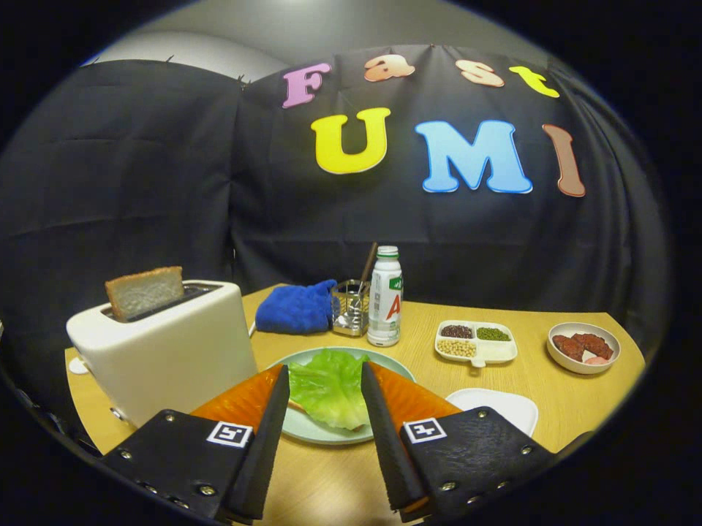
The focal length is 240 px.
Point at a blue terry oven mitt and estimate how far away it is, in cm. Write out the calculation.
Location: (296, 307)
Opposite edges: (258, 307), (333, 307)
Size in the image = 333 − 258 = 75 px
Actual size ≈ 17.1 cm
Depth = focal length × actual size ÷ size in the image = 240 × 17.1 ÷ 75 = 54.7 cm
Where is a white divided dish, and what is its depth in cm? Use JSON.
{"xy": [476, 342], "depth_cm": 35.2}
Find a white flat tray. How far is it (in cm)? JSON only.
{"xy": [502, 405], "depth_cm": 18.8}
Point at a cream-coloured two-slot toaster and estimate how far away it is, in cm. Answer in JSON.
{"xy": [164, 351], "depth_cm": 16.9}
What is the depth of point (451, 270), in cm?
65.3
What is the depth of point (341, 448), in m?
0.180
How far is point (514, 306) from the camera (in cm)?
56.8
